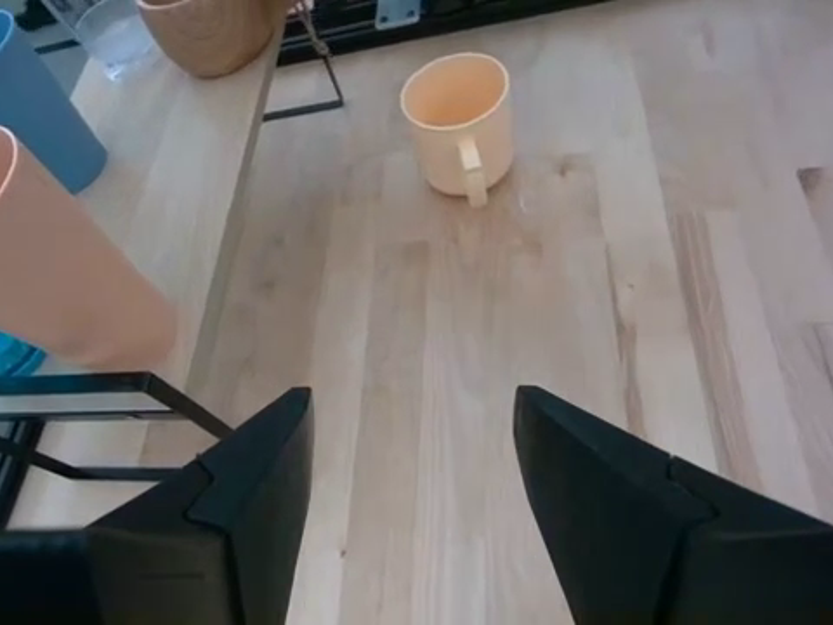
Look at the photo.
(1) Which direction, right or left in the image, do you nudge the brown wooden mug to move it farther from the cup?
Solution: left
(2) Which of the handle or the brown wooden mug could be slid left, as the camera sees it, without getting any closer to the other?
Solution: the brown wooden mug
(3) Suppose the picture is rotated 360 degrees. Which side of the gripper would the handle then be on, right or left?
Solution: right
